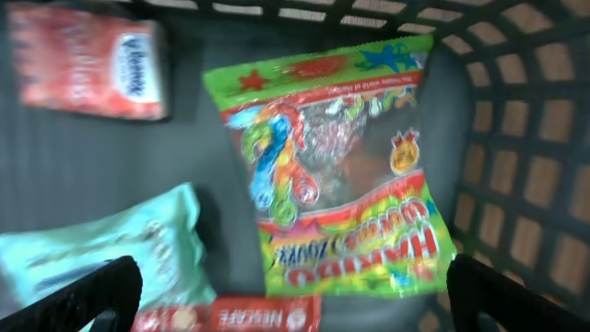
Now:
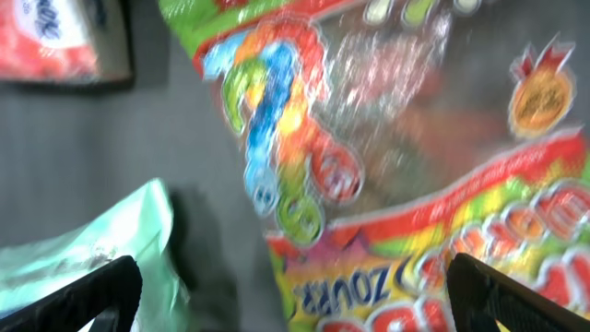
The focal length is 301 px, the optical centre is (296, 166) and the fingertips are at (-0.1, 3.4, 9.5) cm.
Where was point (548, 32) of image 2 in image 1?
[407, 125]
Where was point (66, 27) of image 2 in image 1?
[148, 91]
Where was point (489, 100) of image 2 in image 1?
[382, 155]
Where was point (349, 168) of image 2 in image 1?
[312, 187]
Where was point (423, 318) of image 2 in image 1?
[343, 267]
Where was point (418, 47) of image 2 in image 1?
[351, 128]
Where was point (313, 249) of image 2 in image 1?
[290, 229]
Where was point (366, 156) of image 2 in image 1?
[321, 181]
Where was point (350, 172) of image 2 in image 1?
[313, 189]
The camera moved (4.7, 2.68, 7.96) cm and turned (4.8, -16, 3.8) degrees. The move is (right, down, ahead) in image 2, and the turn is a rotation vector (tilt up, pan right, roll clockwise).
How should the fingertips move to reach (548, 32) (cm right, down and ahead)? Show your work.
Same point in image 1: (407, 125)
Lens distortion: small
Without the rotation = (407, 125) rotated by (-4.8, 16, -3.8) degrees = (512, 135)
Parallax in y = 135 − 32 = 103 px
Pixels from centre = 135 − 166 = -31 px
Depth = (focal length × move down − pixels from centre × move ahead) ÷ parallax = (301 × 2.68 − (-31) × 7.96) ÷ 103 = (806.68 − (-246.76)) ÷ 103 = 1053.44 ÷ 103 = 10.2 cm
Right of the camera ≈ 8.7 cm
Down from the camera ≈ -4.6 cm
From the fingertips = (right, down, depth) − fingertips = (8.7, -4.6, 10.2) − (-0.1, 3.4, 9.5) = (8.8, -8.0, 0.7) cm
Would the fingertips close on that exact spot? no
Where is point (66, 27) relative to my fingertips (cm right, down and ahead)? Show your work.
Same point in image 1: (148, 91)
Lens distortion: small
Without the rotation = (148, 91) rotated by (-4.8, 16, -3.8) degrees = (240, 129)
Parallax in x = 240 − 66 = 174 px
Pixels from centre = 240 − 296 = -56 px
Depth = (focal length × move right − pixels from centre × move ahead) ÷ parallax = (301 × 4.7 − (-56) × 7.96) ÷ 174 = (1414.7 − (-445.76)) ÷ 174 = 1860.46 ÷ 174 = 10.7 cm
Right of the camera = (x − centre x) × depth ÷ focal length = (66 − 296) × 10.7 ÷ 301 = -8.2 cm
Down from the camera = (y − centre y) × depth ÷ focal length = (27 − 166) × 10.7 ÷ 301 = -4.9 cm
From the fingertips = (right, down, depth) − fingertips = (-8.2, -4.9, 10.7) − (-0.1, 3.4, 9.5) = (-8.1, -8.3, 1.2) cm
Would the fingertips close on that exact spot? no
